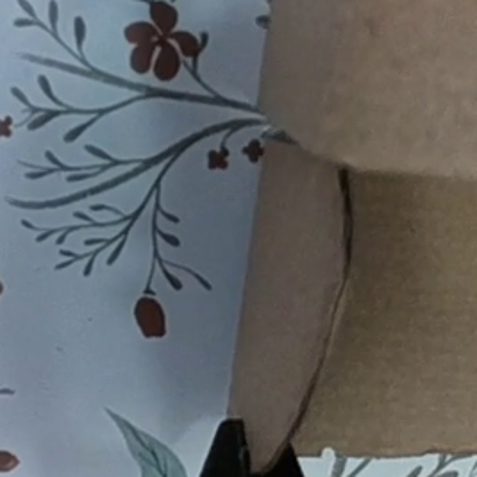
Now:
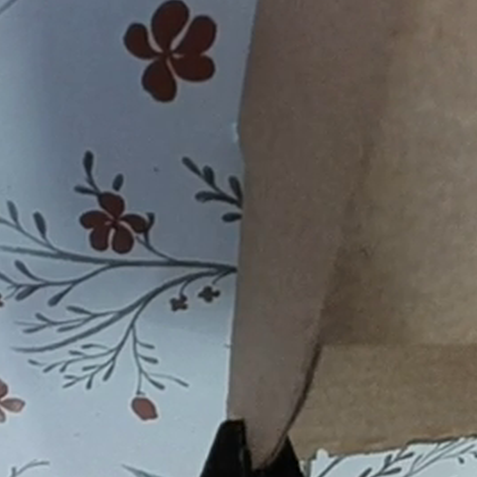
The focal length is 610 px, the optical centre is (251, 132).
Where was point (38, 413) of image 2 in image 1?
[16, 307]
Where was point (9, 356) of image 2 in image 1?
[1, 212]
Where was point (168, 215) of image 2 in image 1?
[223, 38]
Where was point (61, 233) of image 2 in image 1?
[100, 45]
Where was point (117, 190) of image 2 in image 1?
[172, 0]
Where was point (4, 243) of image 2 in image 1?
[33, 52]
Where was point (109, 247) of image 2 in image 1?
[151, 70]
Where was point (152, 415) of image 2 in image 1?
[159, 329]
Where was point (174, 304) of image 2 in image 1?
[212, 159]
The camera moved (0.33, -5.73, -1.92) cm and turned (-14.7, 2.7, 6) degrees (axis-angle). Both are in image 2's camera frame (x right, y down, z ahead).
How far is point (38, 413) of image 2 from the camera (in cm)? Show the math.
In image 1: (16, 307)
Lens distortion: too large to triangulate
Depth by eye: about 12.9 cm
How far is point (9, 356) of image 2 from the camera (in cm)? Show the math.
In image 1: (1, 212)
Lens distortion: too large to triangulate
Depth by eye: about 12.3 cm
